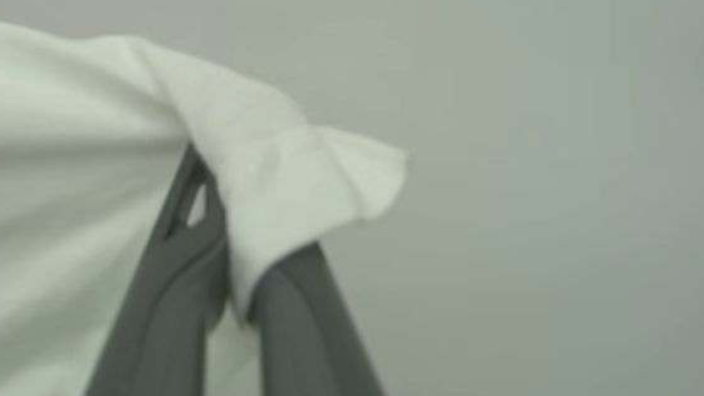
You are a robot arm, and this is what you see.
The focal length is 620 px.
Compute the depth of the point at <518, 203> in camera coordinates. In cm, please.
39 cm
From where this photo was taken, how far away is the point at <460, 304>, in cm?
41 cm
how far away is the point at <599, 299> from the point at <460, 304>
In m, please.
0.09 m
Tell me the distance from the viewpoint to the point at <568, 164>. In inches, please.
15 in
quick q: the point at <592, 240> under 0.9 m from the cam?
yes
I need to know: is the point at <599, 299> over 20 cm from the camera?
yes
